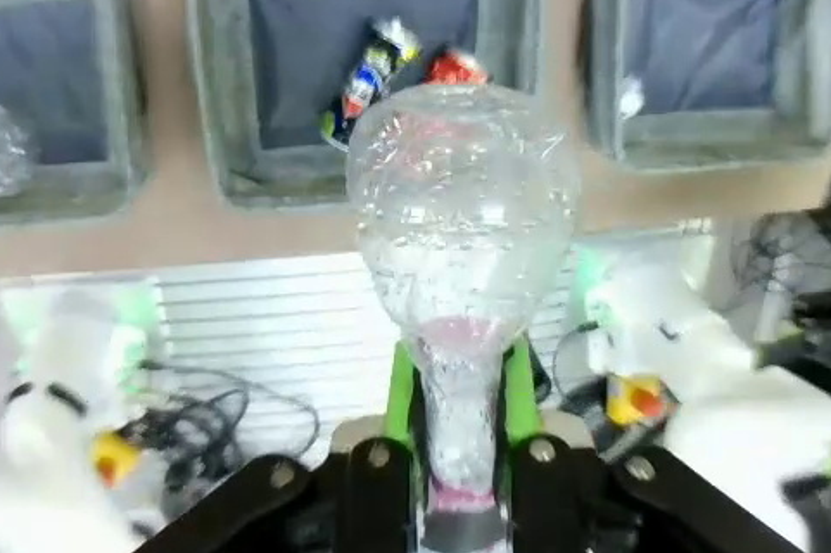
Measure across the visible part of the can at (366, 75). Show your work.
Physical size ≈ 11.8 cm
Edges: (323, 134), (404, 26)
Size in pixels = √((404 - 323)² + (134 - 26)²) = 135 px
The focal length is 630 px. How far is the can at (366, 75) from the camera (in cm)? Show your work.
Depth = focal length × physical size / size in pixels = 630 × 11.8 / 135 = 55.1 cm
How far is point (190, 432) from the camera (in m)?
0.881
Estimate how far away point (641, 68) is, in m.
0.611
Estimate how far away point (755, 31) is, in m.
0.614
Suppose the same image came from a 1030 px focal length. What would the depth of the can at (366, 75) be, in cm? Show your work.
Depth = focal length × physical size / size in pixels = 1030 × 11.8 / 135 = 90.0 cm
